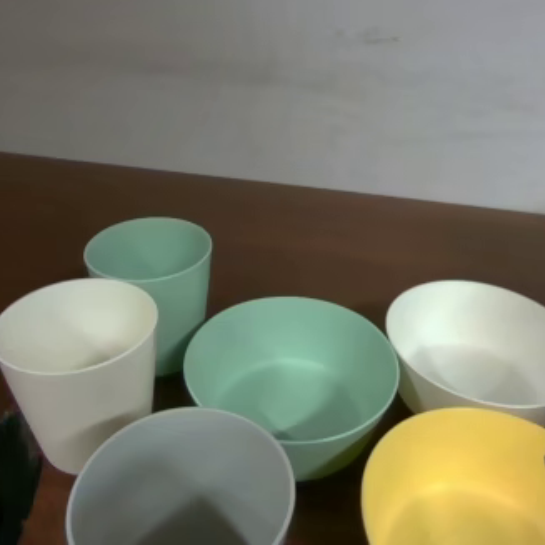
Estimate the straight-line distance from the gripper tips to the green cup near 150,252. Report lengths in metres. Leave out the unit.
0.297

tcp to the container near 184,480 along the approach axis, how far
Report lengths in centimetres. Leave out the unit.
9.1

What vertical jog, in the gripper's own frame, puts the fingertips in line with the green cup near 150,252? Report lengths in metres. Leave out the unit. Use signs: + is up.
-0.096

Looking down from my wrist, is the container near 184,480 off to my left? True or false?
True.

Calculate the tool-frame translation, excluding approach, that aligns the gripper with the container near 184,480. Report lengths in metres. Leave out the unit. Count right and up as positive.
[-0.048, -0.118]

